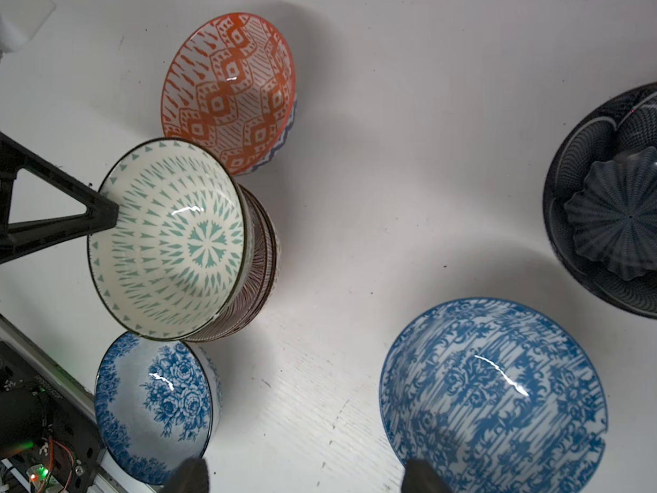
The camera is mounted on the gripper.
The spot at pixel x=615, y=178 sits 243 millimetres from the camera.
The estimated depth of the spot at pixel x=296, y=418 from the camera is 294 millimetres.
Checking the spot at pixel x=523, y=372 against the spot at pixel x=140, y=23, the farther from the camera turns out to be the spot at pixel x=140, y=23.
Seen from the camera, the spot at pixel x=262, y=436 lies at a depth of 300 millimetres.
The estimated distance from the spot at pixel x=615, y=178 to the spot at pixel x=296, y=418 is 272 millimetres.
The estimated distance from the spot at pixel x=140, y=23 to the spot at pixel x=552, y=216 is 414 millimetres.
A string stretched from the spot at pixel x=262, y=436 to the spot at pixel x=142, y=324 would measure 148 millimetres.
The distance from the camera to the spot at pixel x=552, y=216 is 217 millimetres.
